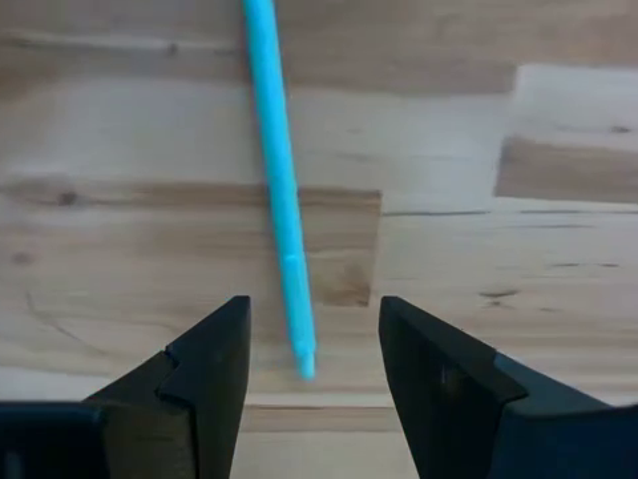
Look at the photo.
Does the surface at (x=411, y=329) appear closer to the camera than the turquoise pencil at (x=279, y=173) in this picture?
Yep
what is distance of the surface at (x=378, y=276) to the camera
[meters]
Looks like 0.160 meters.
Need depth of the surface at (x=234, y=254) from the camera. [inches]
Roughly 5.9 inches.
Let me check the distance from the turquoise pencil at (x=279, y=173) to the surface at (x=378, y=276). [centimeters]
Somewhere around 5.2 centimeters.
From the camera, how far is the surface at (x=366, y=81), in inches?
I'd say 5.5 inches.
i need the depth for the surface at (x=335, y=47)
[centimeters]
Somewhere near 13.6 centimeters.
